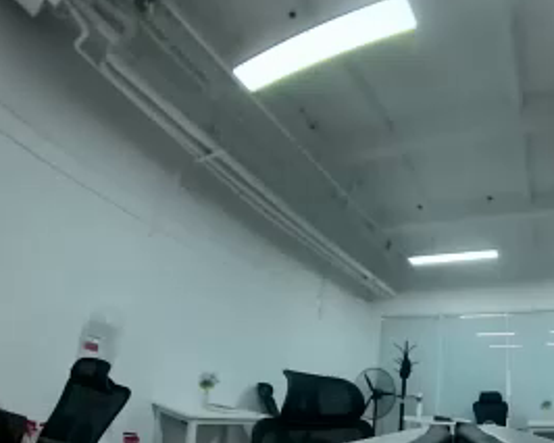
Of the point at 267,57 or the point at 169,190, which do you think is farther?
the point at 169,190

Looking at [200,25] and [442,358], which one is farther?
[442,358]

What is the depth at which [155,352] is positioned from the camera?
8.813 ft

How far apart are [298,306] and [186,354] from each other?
1.534 metres

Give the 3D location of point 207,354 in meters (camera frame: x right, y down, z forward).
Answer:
(-0.707, 1.181, 2.999)

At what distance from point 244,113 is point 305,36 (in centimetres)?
172.8

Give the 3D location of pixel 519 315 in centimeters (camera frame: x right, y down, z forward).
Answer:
(324.8, 129.5, 334.3)

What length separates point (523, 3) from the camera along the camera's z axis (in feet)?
5.492

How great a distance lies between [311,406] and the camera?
881mm

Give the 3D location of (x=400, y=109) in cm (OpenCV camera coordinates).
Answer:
(115.1, -118.4, 303.1)

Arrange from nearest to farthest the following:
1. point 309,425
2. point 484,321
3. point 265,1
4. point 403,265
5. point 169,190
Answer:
point 309,425 < point 265,1 < point 169,190 < point 484,321 < point 403,265

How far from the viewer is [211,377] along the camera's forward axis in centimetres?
274.5

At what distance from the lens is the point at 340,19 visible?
5.225 feet

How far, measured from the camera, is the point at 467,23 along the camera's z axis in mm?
2030

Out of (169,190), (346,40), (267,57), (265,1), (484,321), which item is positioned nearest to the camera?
(346,40)

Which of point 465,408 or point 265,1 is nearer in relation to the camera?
point 265,1

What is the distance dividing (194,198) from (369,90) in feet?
6.352

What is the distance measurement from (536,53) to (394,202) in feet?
9.127

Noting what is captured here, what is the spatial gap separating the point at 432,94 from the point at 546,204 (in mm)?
2134

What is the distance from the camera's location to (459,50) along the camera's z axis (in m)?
2.252

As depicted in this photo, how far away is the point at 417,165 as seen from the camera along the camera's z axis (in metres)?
3.576

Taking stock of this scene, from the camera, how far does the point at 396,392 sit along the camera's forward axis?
394.0 cm

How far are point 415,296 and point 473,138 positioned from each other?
9.530 ft
